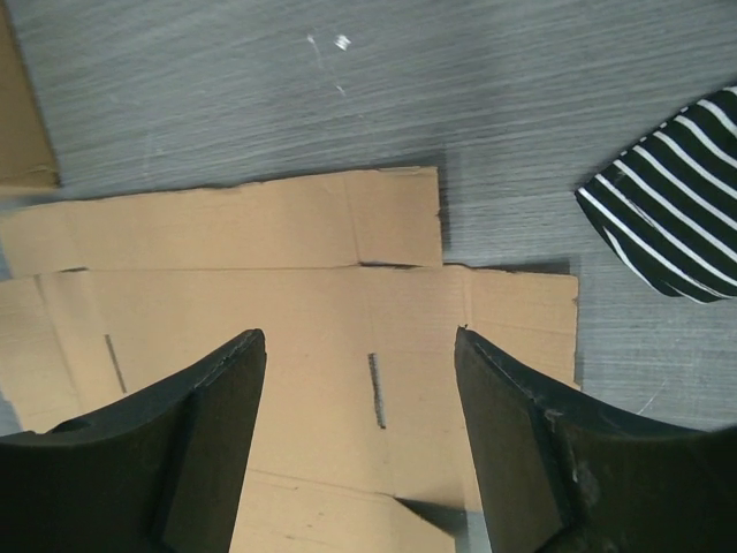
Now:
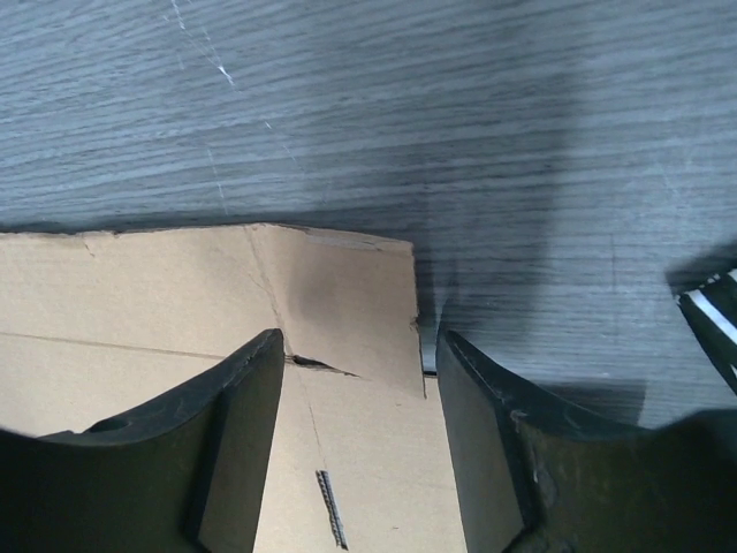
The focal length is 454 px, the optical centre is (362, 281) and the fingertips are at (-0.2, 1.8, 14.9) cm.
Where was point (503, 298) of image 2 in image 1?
[487, 208]
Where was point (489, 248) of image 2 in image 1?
[479, 177]
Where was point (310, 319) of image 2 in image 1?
[375, 230]
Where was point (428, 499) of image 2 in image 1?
[446, 366]
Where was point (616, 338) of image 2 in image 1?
[549, 227]
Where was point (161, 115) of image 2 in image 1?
[300, 113]
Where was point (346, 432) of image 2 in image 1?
[391, 316]
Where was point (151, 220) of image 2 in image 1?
[284, 174]
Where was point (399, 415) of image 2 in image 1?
[427, 296]
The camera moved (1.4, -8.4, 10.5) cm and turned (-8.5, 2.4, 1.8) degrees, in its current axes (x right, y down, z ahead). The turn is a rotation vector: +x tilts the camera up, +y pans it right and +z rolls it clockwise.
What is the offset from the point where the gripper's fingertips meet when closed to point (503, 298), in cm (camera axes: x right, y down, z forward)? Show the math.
Match in image 1: (487, 208)
Lens distortion: small
Without the rotation = (487, 208) rotated by (8.5, -2.4, -1.8) degrees = (467, 134)
Parallax in y = 134 - 298 = -164 px
Pixels from centre = 134 - 281 = -147 px
Depth = (focal length * move down - pixels from centre * move ahead) / parallax = (454 * (-8.4) - (-147) * 10.5) / (-164) = (-3813.6 - (-1543.5)) / (-164) = -2270.1 / (-164) = 13.8 cm
Right of the camera = (x - centre x) * depth / focal length = (503 - 362) * 13.8 / 454 = 4.3 cm
Down from the camera = (y - centre y) * depth / focal length = (298 - 281) * 13.8 / 454 = 0.5 cm
From the fingertips = (right, down, depth) - fingertips = (4.3, 0.5, 13.8) - (-0.2, 1.8, 14.9) = (4.5, -1.3, -1.1) cm
Between the fingers? maybe
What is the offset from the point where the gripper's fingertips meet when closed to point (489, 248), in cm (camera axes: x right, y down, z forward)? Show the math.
Match in image 1: (479, 177)
Lens distortion: small
Without the rotation = (479, 177) rotated by (8.5, -2.4, -1.8) degrees = (459, 101)
Parallax in y = 101 - 248 = -147 px
Pixels from centre = 101 - 281 = -180 px
Depth = (focal length * move down - pixels from centre * move ahead) / parallax = (454 * (-8.4) - (-180) * 10.5) / (-147) = (-3813.6 - (-1890)) / (-147) = -1923.6 / (-147) = 13.1 cm
Right of the camera = (x - centre x) * depth / focal length = (489 - 362) * 13.1 / 454 = 3.7 cm
Down from the camera = (y - centre y) * depth / focal length = (248 - 281) * 13.1 / 454 = -1.0 cm
From the fingertips = (right, down, depth) - fingertips = (3.7, -1.0, 13.1) - (-0.2, 1.8, 14.9) = (3.9, -2.8, -1.8) cm
Between the fingers? no
